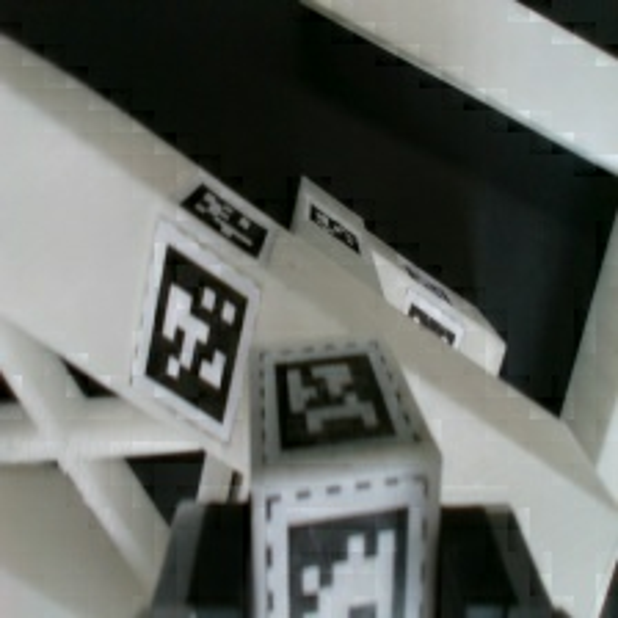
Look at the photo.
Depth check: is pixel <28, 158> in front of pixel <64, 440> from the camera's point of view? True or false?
True
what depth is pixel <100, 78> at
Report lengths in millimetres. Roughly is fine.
It's roughly 192mm from the lens.
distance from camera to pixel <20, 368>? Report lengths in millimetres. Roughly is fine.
Pixel <20, 368> sits about 118mm away.
